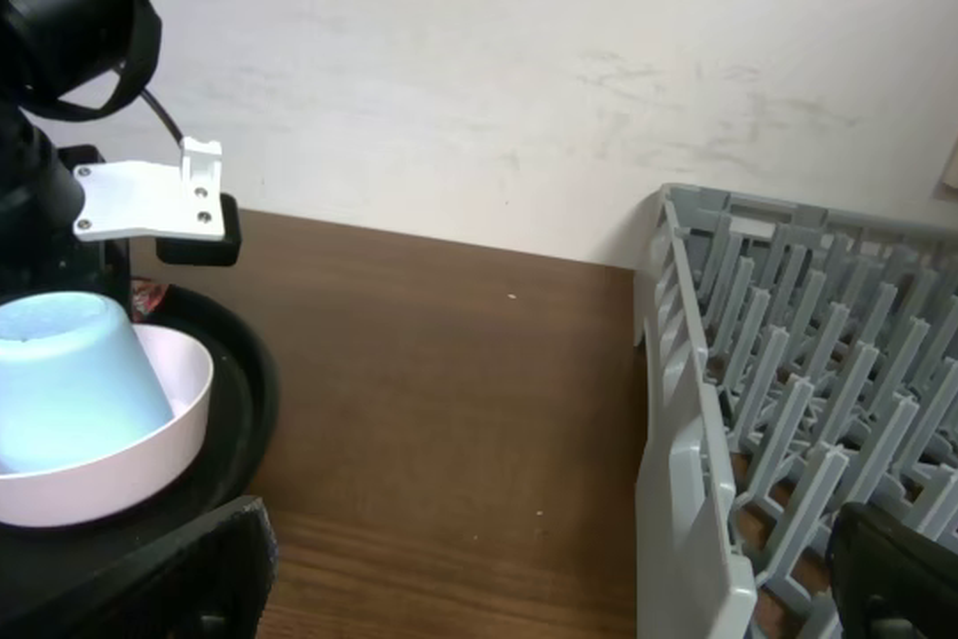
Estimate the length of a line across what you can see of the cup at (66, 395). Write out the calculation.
Physical size ~ 7.9 cm
Edges: (34, 298), (88, 459)
Size in the image = sqrt((88 - 34)**2 + (459 - 298)**2) = 170 px
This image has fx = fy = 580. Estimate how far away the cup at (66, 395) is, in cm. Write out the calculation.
Distance from the camera = focal length * physical size / size in the image = 580 * 7.9 / 170 = 27.0 cm
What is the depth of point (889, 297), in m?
0.459
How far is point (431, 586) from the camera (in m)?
0.271
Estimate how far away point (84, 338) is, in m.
0.253
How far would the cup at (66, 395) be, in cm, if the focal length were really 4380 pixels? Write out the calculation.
Distance from the camera = focal length * physical size / size in the image = 4380 * 7.9 / 170 = 203.5 cm
